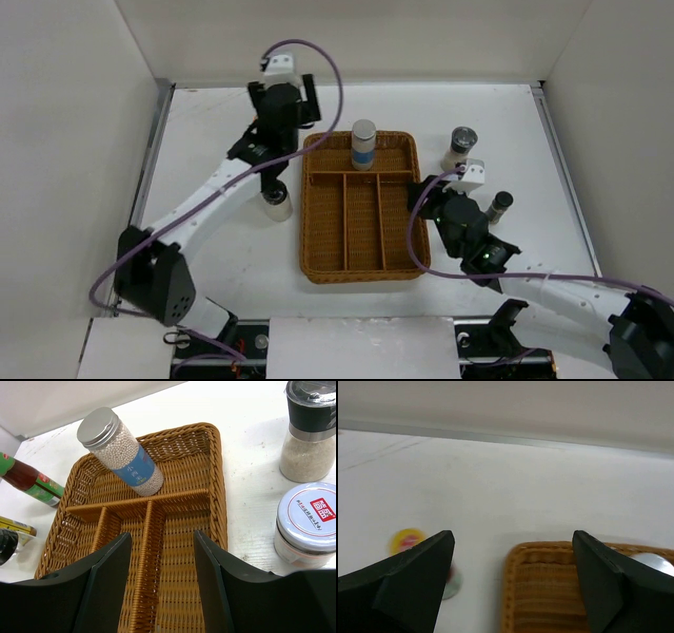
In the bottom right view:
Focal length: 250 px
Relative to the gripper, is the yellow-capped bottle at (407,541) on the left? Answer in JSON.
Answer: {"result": true}
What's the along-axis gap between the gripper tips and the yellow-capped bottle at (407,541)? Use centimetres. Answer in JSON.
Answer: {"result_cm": 4}
